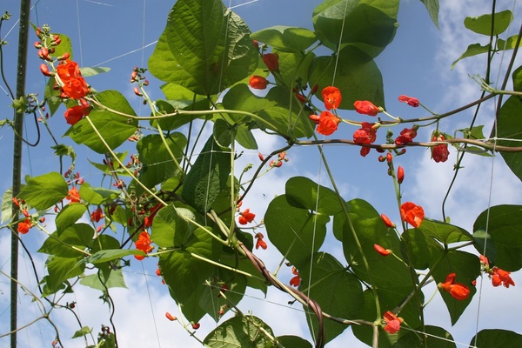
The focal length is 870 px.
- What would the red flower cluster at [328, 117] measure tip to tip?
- Estimated 4.9 cm.
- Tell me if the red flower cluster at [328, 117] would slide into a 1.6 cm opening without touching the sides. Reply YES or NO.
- NO.
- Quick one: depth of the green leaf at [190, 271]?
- Maybe 103.4 cm.
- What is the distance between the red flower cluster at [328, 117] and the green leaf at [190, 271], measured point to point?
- 27.9 cm or so.
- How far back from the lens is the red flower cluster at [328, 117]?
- Maybe 87.8 cm.
